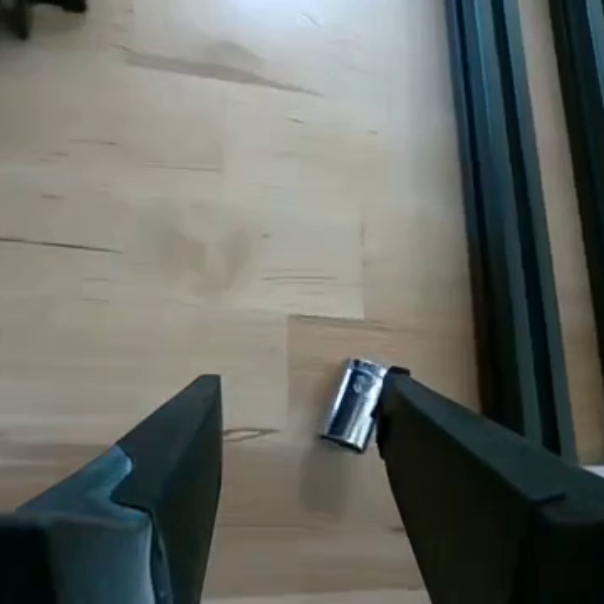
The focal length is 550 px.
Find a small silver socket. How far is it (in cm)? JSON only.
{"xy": [353, 405], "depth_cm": 17.2}
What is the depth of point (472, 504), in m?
0.07
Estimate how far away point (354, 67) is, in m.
0.22
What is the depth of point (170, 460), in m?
0.07
